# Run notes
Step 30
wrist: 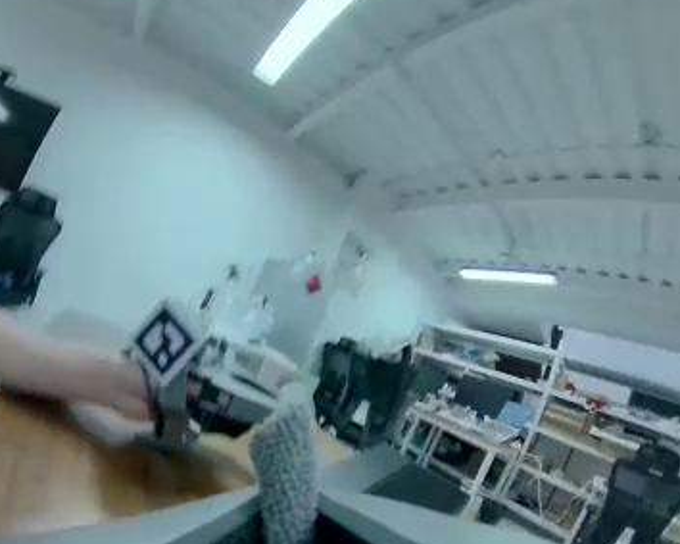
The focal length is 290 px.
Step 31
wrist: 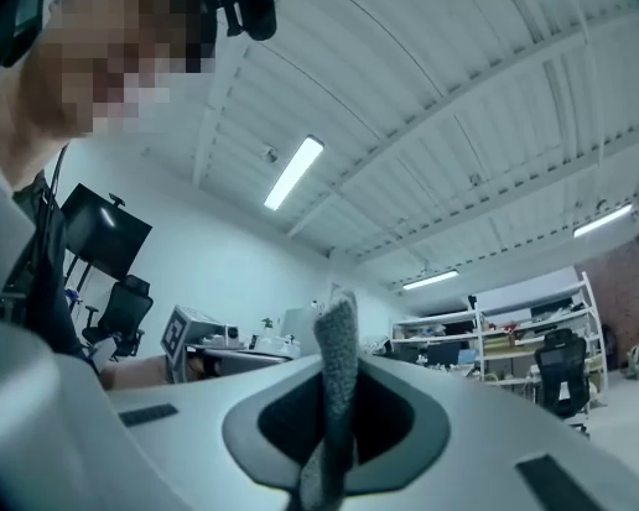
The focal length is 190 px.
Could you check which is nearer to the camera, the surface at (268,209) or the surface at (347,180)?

surface at (347,180)

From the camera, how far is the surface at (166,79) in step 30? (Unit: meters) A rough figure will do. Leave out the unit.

2.2

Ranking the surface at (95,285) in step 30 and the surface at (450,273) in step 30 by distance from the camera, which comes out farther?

surface at (450,273) in step 30

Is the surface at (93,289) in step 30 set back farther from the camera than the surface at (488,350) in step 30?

No.

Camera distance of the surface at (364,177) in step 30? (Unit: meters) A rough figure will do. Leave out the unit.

3.4

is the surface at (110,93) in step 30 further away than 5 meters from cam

No.

